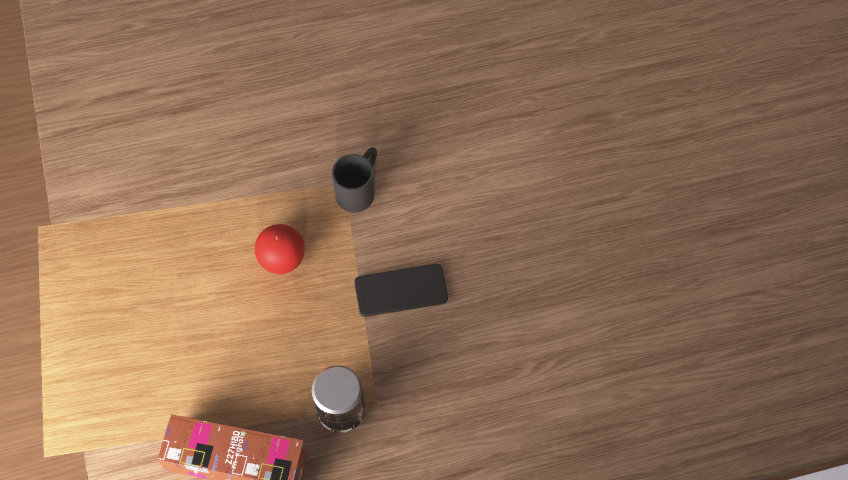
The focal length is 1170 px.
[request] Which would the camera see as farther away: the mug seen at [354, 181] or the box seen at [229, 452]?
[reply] mug
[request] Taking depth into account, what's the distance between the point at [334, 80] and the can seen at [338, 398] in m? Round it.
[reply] 0.6
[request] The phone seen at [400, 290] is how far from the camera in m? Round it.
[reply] 1.9
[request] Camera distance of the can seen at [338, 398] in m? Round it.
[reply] 1.7
